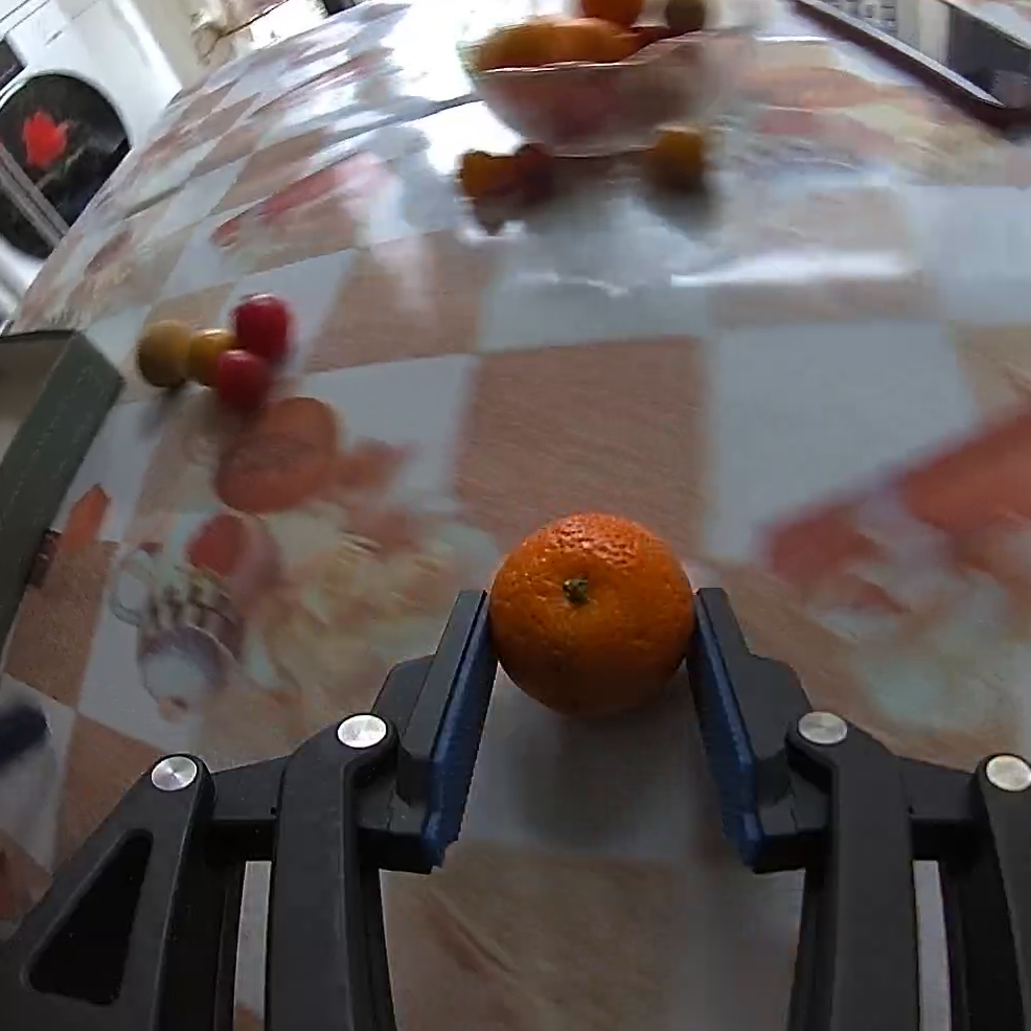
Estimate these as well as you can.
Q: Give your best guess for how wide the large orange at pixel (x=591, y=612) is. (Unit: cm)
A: Approximately 3.4 centimeters.
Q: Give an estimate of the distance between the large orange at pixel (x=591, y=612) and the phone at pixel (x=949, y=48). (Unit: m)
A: Close to 0.281 meters.
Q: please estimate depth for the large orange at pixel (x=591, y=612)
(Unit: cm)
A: 10.1 centimeters, roughly.
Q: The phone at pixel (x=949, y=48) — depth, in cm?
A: I'd say 21.0 centimeters.
